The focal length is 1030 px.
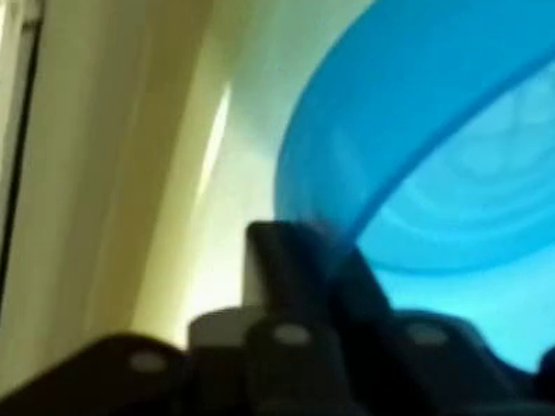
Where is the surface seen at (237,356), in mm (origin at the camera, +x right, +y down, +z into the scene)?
(-5, 19, 132)

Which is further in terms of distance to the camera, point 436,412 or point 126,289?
point 126,289

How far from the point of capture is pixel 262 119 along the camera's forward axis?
0.214 metres

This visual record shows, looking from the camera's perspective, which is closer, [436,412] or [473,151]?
[436,412]

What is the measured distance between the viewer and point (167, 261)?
228 millimetres

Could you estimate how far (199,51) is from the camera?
0.202 metres

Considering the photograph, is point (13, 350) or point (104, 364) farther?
point (13, 350)

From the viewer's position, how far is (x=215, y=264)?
0.234 meters

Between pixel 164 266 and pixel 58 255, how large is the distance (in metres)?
0.059

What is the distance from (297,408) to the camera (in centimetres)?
10.6

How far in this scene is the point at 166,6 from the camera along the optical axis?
8.17 inches

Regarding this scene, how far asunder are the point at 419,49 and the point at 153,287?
101mm

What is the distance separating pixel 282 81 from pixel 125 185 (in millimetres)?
44

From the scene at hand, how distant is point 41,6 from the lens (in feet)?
0.912

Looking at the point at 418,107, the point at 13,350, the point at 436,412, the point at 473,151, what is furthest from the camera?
the point at 13,350

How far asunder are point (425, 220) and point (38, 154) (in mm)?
124

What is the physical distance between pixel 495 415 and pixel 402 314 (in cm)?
3.0

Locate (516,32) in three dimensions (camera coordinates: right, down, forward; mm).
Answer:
(31, -24, 144)

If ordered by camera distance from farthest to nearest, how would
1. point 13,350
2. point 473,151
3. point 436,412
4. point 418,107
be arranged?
point 13,350, point 473,151, point 418,107, point 436,412

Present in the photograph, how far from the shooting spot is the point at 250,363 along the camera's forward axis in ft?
0.402

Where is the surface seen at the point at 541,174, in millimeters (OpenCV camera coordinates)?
(52, -7, 216)

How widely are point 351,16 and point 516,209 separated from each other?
52mm

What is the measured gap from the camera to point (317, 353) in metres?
0.124
